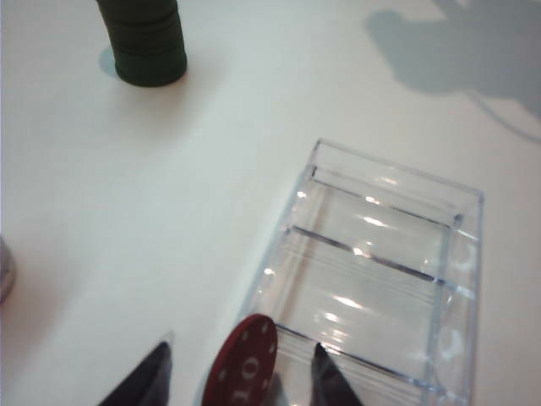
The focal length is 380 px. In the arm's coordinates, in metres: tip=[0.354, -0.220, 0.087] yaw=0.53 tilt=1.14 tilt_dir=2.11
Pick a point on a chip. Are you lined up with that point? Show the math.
Chip: at (245, 369)
Going straight down, the gripper lands at: (245, 375)
Offset right in the image ≈ 0.000 m
Offset up in the image ≈ 0.004 m
Image right, in the arm's axes = (cos(yaw), sin(yaw)) = (cos(0.53), sin(0.53)) = (0.863, 0.506)
Image up, in the arm's axes = (-sin(yaw), cos(yaw)) = (-0.506, 0.863)
Move = offset right × image right + offset up × image up = 0.000 × (0.863, 0.506) + 0.004 × (-0.506, 0.863) = (-0.002, 0.003) m
Target = tip + move = (0.354, -0.220) + (-0.002, 0.003) = (0.352, -0.217) m
Length of the move = √((-0.002)² + 0.003²) = 0.004 m
Lined up (within 0.02 m)? 0.004 < 0.02, so yes
